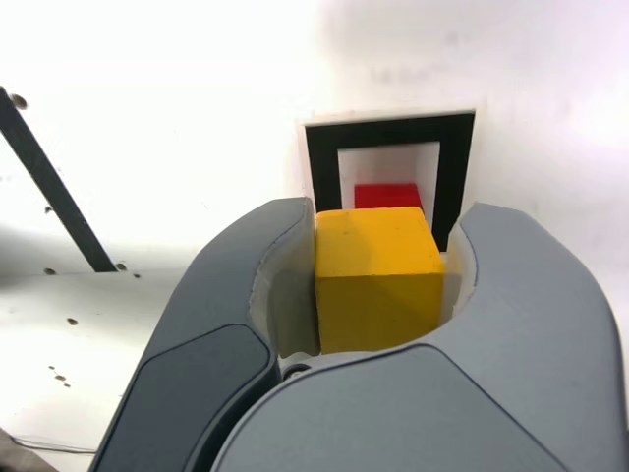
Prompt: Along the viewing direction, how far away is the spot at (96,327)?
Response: About 14.3 inches from the camera.

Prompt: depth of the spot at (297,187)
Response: 9.9 inches.

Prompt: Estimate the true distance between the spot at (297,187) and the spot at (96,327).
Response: About 10.0 inches.

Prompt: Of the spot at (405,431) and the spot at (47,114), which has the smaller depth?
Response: The nearer one is the spot at (405,431).

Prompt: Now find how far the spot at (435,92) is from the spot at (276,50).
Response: Approximately 3.5 inches.

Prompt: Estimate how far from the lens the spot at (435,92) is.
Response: 8.2 inches, roughly.

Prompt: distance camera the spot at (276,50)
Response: 7.9 inches from the camera.

